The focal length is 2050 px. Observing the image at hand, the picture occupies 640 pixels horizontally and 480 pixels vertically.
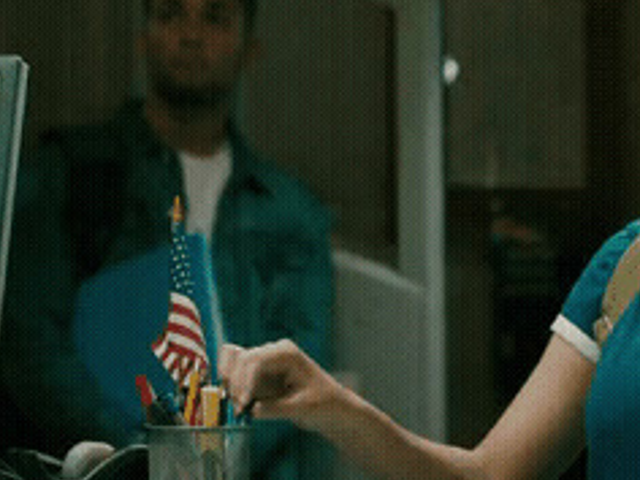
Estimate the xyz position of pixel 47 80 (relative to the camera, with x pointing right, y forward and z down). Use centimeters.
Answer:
(-49, 376, -29)

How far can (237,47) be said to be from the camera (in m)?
3.42

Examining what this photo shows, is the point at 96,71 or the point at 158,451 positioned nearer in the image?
the point at 158,451

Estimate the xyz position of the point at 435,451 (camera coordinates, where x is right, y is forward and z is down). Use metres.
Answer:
(0.09, 1.66, 0.17)

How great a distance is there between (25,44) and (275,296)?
0.78m

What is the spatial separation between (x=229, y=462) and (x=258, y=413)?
4.2 inches

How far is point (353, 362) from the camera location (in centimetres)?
345

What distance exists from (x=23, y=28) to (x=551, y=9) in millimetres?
1538

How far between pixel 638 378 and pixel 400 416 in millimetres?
1814

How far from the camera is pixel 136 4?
3.48m

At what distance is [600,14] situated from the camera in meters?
4.99

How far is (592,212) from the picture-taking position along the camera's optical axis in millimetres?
5002

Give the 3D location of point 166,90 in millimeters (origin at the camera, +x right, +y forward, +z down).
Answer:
(-250, 3413, -245)

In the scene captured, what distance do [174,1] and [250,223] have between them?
1.32ft

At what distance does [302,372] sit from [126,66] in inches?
92.7

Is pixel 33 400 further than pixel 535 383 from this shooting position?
Yes

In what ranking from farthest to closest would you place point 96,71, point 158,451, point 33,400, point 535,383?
point 96,71, point 33,400, point 535,383, point 158,451

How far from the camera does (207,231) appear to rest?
330cm

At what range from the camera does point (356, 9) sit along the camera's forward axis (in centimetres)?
423

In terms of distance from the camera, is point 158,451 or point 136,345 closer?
point 158,451

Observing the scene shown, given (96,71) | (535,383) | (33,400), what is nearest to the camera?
(535,383)

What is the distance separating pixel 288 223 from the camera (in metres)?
3.34

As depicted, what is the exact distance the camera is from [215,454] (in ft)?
4.77
